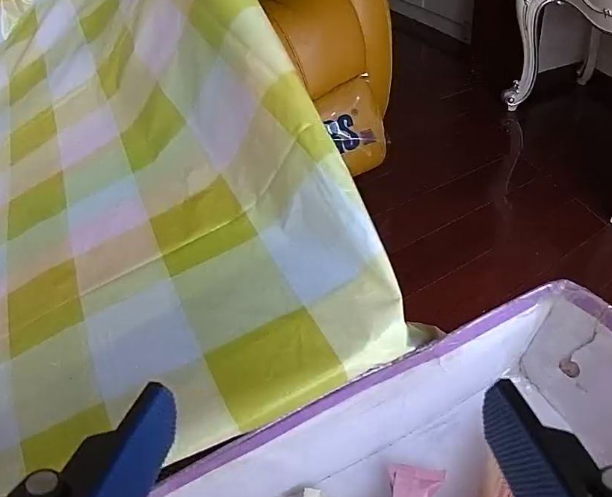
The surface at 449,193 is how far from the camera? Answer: 1.133 m
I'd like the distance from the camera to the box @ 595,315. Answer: 0.234 m
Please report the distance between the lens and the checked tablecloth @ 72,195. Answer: 0.316 m
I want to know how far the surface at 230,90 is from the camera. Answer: 0.273 m
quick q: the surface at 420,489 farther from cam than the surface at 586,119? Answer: no
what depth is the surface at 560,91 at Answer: 1.455 m
